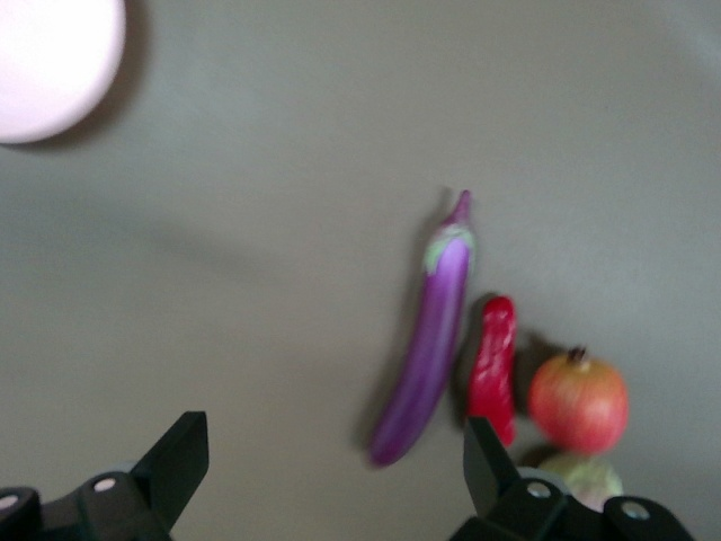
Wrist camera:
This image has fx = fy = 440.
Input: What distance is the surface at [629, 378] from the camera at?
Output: 400 mm
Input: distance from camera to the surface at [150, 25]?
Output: 345 mm
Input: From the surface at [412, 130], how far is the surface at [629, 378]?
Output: 300 mm
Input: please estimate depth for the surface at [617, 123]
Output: 367 mm
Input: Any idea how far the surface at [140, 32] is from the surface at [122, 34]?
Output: 19 mm
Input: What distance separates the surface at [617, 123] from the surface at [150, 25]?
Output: 393 mm
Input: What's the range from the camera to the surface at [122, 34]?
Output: 330 mm
